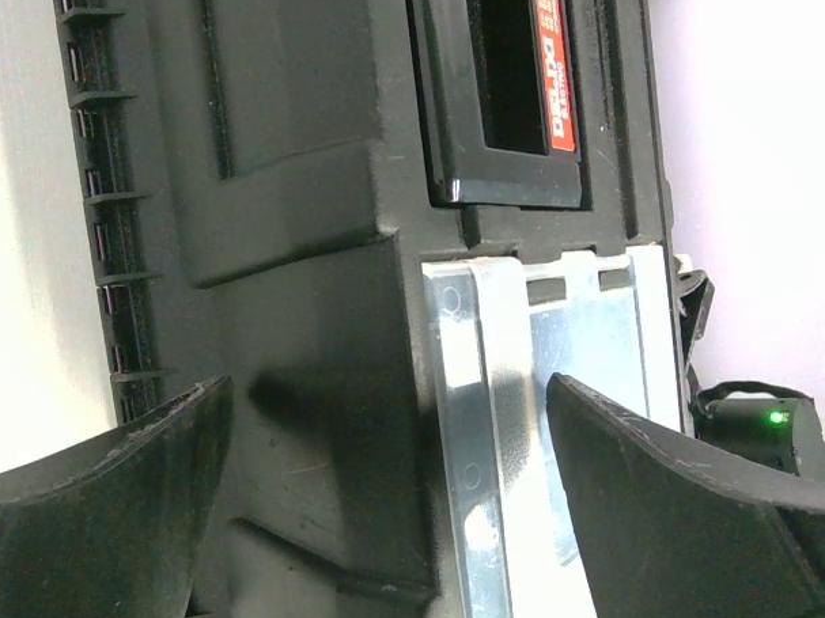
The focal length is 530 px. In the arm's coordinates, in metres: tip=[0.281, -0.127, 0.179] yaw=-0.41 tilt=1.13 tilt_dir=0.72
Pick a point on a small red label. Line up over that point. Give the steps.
Small red label: pixel (563, 114)
Where the gripper would land: (388, 386)
Error right in the picture ~ 0.054 m
Error up in the picture ~ 0.088 m
Picture right, in the arm's axes = (cos(yaw), sin(yaw)) = (cos(-0.41), sin(-0.41)) = (0.917, -0.399)
Picture up, in the arm's axes = (-sin(yaw), cos(yaw)) = (0.399, 0.917)
Move = error right * picture right + error up * picture up = 0.054 * (0.917, -0.399) + 0.088 * (0.399, 0.917) = (0.085, 0.059) m
New position = tip + move = (0.281, -0.127) + (0.085, 0.059) = (0.366, -0.068) m
Length of the move = sqrt(0.085**2 + 0.059**2) = 0.103 m
Lined up before moving (within 0.02 m)? 0.103 >= 0.02, so no
